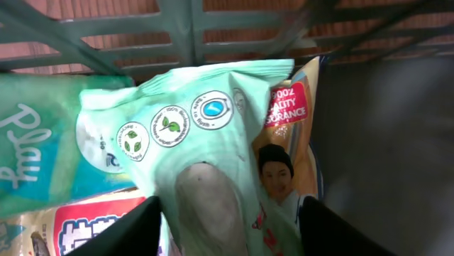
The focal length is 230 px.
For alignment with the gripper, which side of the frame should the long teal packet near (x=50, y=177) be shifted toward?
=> right
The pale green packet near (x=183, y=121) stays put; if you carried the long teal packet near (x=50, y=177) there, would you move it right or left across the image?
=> right
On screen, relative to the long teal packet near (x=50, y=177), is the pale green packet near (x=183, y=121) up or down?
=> up
